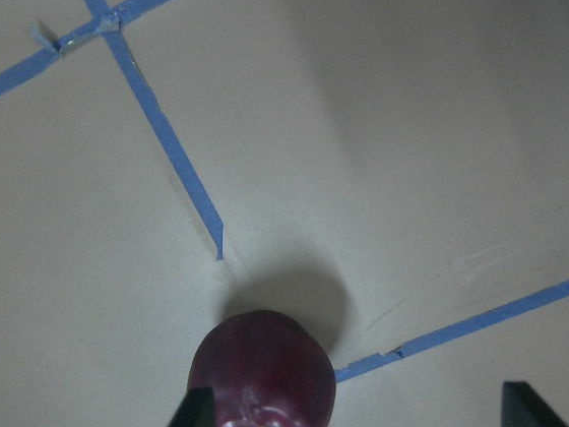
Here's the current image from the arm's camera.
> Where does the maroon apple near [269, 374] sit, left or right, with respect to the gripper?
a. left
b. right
a.
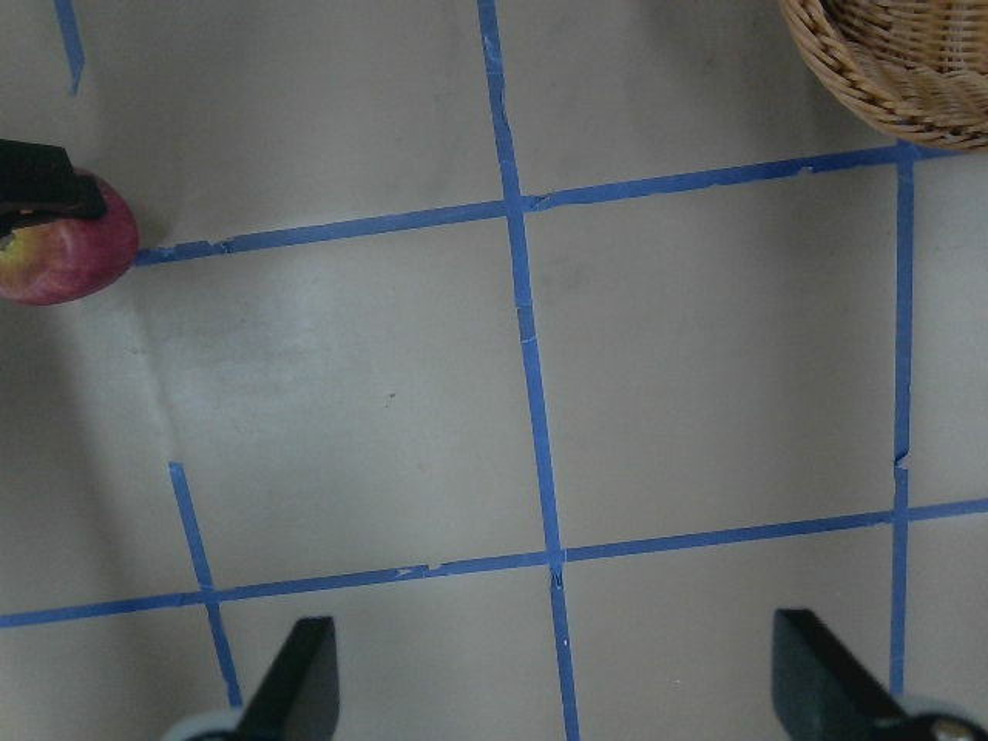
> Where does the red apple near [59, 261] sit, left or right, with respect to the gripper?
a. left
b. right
a.
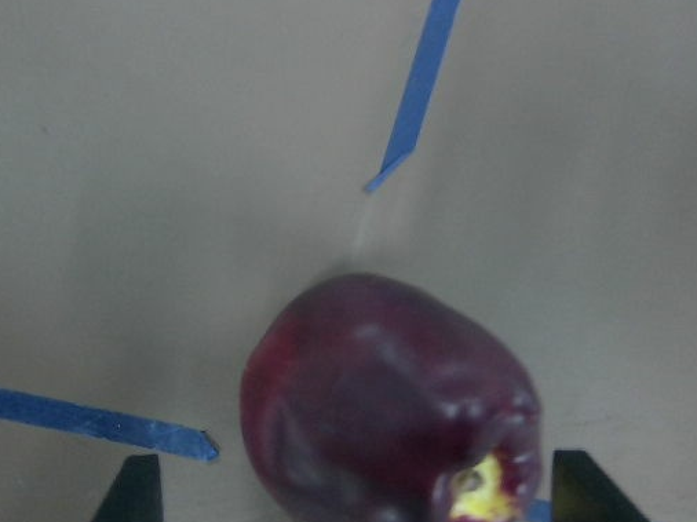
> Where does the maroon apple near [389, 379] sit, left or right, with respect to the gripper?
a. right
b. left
a.
